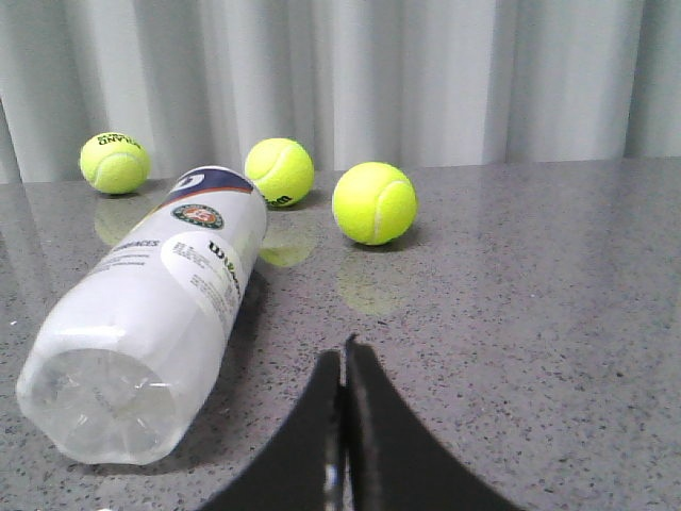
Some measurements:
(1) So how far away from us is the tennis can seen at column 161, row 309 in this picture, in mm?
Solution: That's 209 millimeters.
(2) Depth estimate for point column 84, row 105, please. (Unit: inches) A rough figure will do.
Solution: Close to 25 inches.
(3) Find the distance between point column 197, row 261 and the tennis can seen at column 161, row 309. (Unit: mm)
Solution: Roughly 44 millimeters.
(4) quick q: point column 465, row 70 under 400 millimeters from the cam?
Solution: No.
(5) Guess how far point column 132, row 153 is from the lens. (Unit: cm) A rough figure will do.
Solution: It's 56 centimeters away.
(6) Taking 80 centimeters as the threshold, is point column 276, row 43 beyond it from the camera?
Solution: No.
